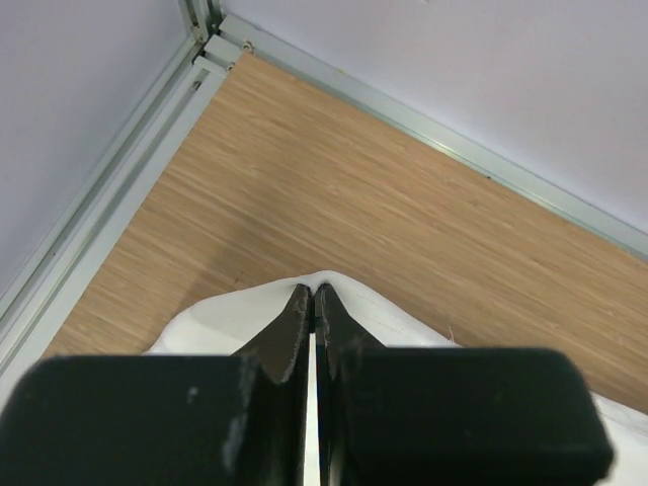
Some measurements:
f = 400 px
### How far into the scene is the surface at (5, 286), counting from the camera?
Around 34.8 centimetres

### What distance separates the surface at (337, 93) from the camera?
Around 40.3 centimetres

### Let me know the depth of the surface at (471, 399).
Around 3.2 centimetres

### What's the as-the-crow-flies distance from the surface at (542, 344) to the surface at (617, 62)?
Around 23.7 centimetres

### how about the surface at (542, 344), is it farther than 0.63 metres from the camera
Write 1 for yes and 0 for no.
0

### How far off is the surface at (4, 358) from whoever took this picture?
Around 32.1 centimetres

